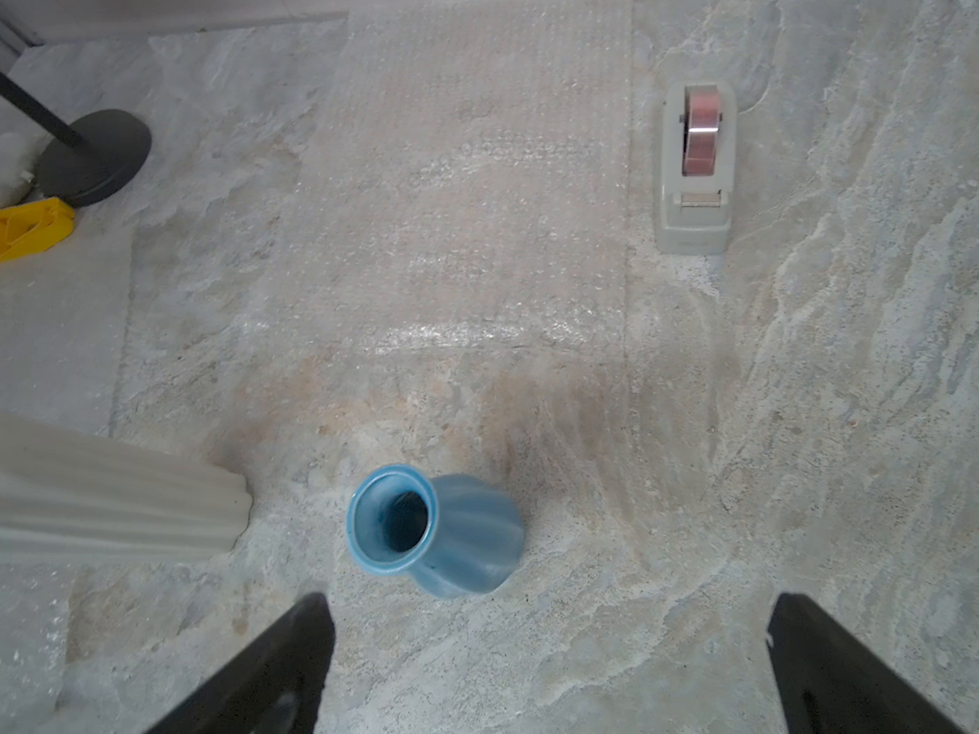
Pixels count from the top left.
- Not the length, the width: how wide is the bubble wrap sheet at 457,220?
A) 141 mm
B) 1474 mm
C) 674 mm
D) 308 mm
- D
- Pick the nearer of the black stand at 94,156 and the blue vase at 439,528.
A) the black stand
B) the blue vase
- B
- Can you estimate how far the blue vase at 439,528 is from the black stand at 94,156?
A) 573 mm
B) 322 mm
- A
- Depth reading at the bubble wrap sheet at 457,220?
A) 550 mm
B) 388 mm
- B
